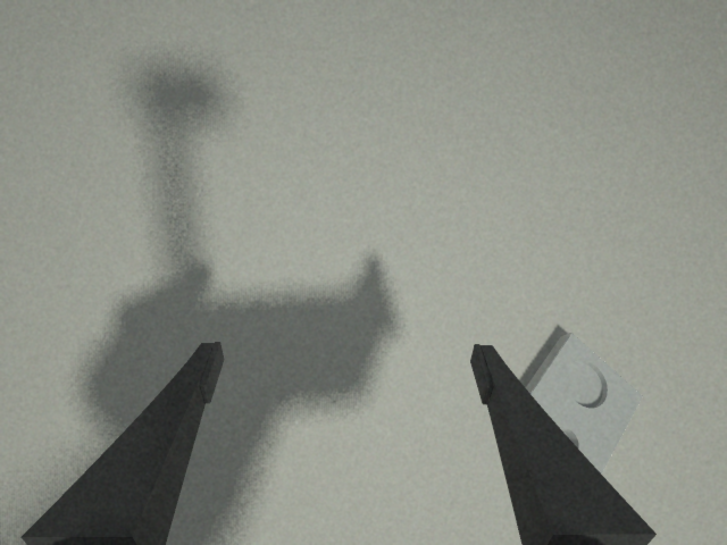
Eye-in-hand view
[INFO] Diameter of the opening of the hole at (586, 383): 2.7 centimeters
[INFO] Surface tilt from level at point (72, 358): 0°
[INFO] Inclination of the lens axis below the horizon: 64°
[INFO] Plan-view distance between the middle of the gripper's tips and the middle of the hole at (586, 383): 15.1 centimeters
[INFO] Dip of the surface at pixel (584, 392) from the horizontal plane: 0°
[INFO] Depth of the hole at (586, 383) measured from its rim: 0.4 centimeters
